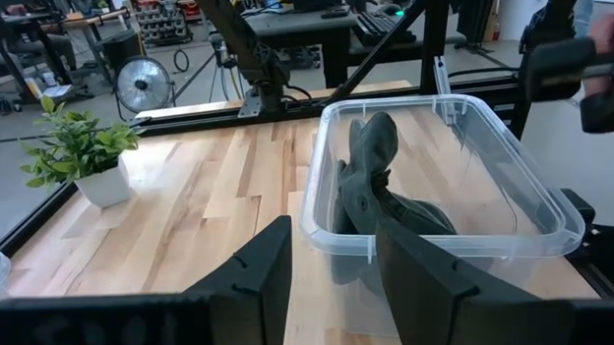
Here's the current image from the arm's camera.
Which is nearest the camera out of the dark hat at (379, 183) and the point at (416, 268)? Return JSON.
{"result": "point at (416, 268)"}
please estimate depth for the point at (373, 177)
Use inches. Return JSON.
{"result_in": 10.6}
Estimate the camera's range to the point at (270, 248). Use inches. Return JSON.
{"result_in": 3.1}
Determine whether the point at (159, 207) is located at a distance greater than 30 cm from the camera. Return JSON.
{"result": true}
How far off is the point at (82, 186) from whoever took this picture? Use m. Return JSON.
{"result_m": 0.508}
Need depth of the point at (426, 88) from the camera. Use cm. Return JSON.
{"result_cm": 67.1}
